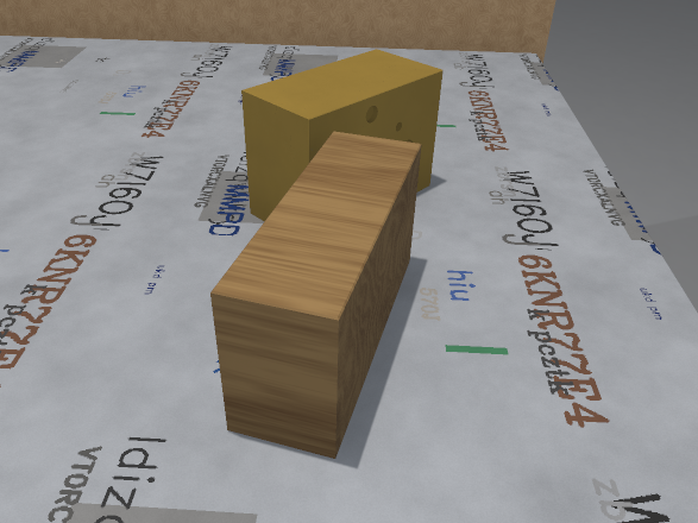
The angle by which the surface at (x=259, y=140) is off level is 90°.
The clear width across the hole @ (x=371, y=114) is 1.3 centimetres.
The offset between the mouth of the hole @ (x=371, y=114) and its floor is 0.5 centimetres.
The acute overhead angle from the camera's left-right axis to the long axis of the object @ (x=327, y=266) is 74°.
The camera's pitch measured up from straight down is 55°.
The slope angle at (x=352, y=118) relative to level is 90°.
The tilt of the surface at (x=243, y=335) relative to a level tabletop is 90°.
